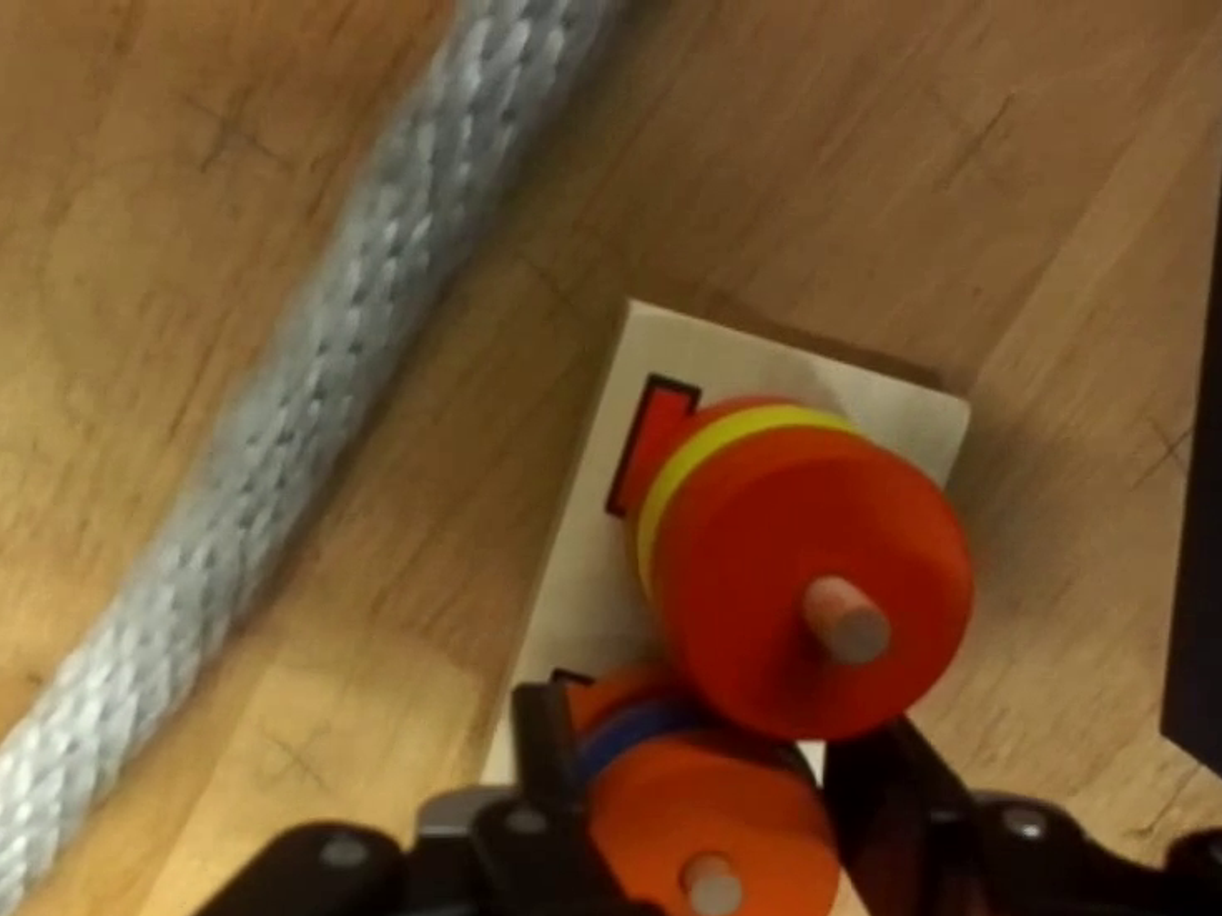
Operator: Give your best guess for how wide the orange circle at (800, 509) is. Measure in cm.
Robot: Probably around 3.9 cm.
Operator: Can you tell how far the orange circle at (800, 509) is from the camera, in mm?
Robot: That's 151 mm.
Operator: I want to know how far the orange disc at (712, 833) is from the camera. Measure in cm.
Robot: It's roughly 16.2 cm from the lens.
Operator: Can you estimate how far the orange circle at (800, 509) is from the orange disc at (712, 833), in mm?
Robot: It's about 44 mm.
